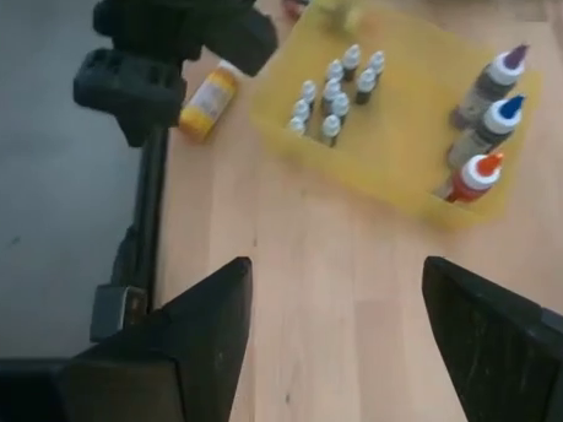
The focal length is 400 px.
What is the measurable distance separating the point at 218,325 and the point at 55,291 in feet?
4.295

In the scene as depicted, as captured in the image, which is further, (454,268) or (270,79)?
(270,79)

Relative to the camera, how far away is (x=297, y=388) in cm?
35.4

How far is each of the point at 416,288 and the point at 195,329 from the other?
1.161 ft

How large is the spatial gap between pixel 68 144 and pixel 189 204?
1152 millimetres

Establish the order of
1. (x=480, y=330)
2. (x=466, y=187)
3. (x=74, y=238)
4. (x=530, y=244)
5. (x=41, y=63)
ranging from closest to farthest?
(x=480, y=330) → (x=466, y=187) → (x=530, y=244) → (x=74, y=238) → (x=41, y=63)

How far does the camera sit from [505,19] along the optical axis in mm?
496

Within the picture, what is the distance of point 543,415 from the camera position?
0.195 ft

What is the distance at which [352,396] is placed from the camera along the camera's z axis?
1.153ft

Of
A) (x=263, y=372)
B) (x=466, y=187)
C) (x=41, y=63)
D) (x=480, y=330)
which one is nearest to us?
(x=480, y=330)

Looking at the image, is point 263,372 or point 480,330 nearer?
point 480,330

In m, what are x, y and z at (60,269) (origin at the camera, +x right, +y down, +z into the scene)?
(-0.656, 0.174, 1.217)

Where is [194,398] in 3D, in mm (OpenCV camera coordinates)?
(-14, 30, 64)

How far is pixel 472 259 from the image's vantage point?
1.286 feet

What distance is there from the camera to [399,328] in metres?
0.371

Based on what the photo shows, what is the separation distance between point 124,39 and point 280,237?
22.5 centimetres

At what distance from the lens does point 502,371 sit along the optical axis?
0.228 ft

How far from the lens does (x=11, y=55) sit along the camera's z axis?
1.494 meters

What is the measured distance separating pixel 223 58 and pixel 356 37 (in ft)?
0.814

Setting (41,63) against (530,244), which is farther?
(41,63)

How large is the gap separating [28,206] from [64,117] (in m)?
0.332

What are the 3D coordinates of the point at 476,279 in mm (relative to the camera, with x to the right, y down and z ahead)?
(44, 15, 87)

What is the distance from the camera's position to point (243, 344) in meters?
0.093
